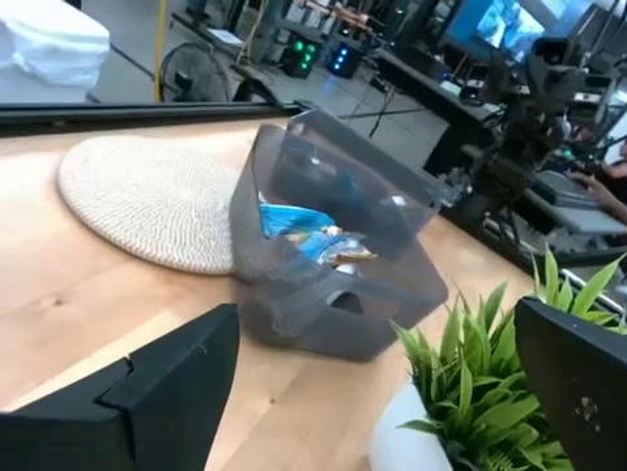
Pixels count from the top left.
Is the spot at (x=375, y=18) less than 9 metres out from the lens? (Y/N)
=> Y.
Of the spot at (x=354, y=245) and the spot at (x=90, y=318), which one is farther from the camera?
=> That would be the spot at (x=354, y=245).
The spot at (x=124, y=81) is how far from the camera? Answer in metres.
=> The depth is 2.883 metres.
When you look at this photo, can you tell me which of the two, the spot at (x=338, y=390) or the spot at (x=315, y=63), is positioned farther away from the camera that took it?
=> That would be the spot at (x=315, y=63).
what depth is the spot at (x=576, y=353) at
Answer in metres.
=> Looks like 0.079 metres.
Give an estimate of the distance between the spot at (x=90, y=318) and the spot at (x=338, y=390). Answer in metres.
=> Best guess: 0.165 metres.
